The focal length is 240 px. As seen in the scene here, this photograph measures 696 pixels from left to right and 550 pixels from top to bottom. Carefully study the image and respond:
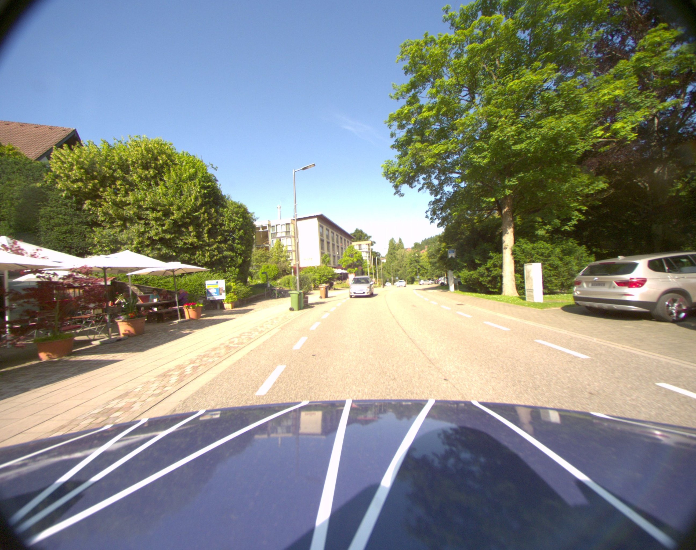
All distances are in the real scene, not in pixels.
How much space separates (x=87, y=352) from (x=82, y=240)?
9715mm

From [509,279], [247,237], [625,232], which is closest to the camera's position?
[509,279]

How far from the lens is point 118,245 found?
1287 cm

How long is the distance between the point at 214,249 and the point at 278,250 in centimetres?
2483

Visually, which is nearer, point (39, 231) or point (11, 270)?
point (11, 270)

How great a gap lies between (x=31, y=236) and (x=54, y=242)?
2.57 feet

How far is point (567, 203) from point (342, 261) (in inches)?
1680

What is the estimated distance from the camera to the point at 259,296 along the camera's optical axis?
18747mm

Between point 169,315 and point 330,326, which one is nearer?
point 330,326

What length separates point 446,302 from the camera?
13.6m

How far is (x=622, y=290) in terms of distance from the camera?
20.2 ft

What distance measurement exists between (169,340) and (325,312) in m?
5.98

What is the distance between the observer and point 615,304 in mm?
6248

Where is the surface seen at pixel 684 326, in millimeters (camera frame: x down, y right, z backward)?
(1186, 8086, -5902)

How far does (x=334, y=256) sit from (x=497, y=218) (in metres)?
40.5

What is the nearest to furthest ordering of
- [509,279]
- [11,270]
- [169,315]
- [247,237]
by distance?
[11,270] < [169,315] < [509,279] < [247,237]

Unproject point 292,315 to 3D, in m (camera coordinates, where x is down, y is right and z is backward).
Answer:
(1.67, -2.53, -10.93)

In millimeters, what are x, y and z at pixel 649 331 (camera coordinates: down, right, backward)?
(1294, 7236, -5884)

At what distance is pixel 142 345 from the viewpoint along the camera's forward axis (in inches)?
264

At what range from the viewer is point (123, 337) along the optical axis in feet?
23.4

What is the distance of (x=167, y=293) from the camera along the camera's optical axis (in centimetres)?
1259

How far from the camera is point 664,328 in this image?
19.2 ft

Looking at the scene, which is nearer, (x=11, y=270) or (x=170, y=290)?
(x=11, y=270)
